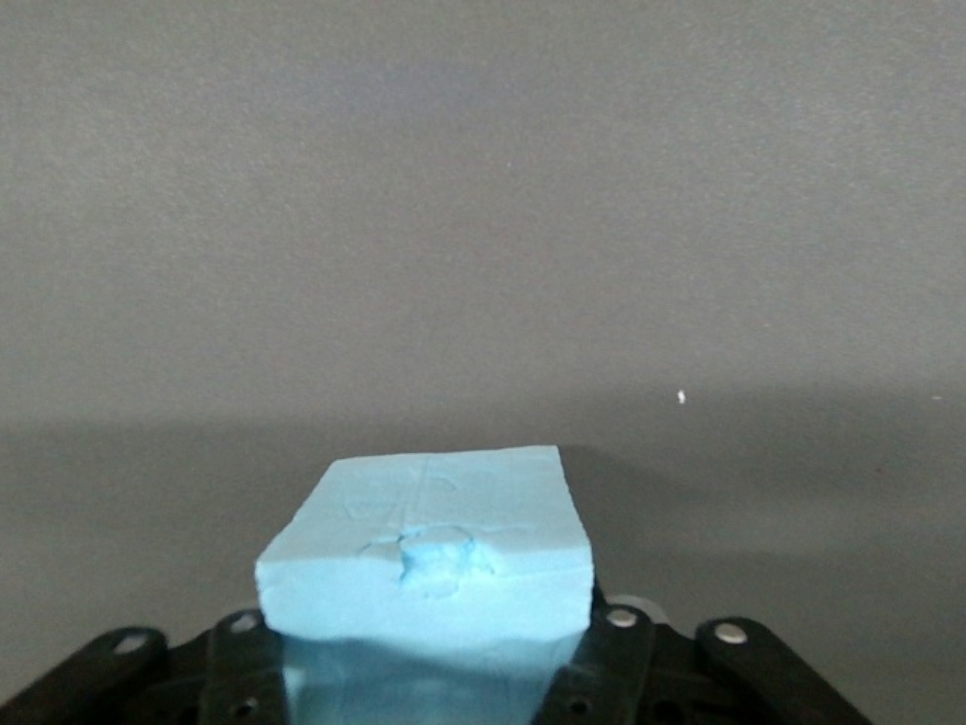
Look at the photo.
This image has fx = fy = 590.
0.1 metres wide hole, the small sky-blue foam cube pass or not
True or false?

True.

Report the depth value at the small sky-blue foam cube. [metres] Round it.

~0.11 metres.

